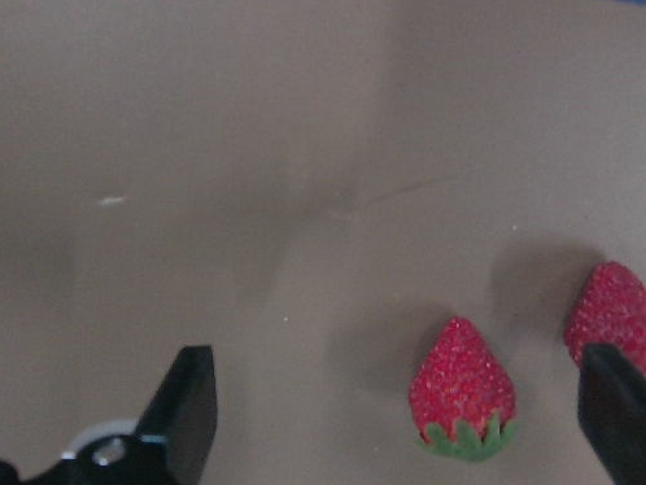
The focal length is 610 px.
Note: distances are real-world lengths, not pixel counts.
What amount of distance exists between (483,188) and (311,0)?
69 millimetres

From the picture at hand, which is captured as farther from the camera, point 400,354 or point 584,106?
point 400,354

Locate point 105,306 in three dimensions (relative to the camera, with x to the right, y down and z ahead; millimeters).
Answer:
(-59, 17, 169)

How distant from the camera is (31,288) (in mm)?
164

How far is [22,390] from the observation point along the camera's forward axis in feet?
0.583

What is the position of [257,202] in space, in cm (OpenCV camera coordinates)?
(-1.7, -1.0, 16.1)

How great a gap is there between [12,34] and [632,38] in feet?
0.497

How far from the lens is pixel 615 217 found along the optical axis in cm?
17.7

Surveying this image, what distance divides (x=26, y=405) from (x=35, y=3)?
0.366 ft

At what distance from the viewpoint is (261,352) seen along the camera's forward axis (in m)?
0.182

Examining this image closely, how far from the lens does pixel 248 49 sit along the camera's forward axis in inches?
5.64

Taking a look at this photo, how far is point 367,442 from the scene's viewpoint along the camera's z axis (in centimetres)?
20.4

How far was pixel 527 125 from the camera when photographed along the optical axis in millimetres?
161

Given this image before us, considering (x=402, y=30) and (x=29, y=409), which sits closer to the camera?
(x=402, y=30)

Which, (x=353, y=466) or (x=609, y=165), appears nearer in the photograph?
(x=609, y=165)

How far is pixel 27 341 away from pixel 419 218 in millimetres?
113

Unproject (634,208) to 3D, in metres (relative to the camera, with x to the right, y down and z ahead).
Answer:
(0.093, -0.010, 0.177)

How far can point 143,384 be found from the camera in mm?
182

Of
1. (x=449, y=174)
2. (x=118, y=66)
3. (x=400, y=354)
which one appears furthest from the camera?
(x=400, y=354)

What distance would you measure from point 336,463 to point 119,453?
11.6 cm

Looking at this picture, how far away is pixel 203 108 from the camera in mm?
148

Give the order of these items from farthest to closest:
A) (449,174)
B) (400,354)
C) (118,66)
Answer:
(400,354) → (449,174) → (118,66)

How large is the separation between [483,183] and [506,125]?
0.057 feet
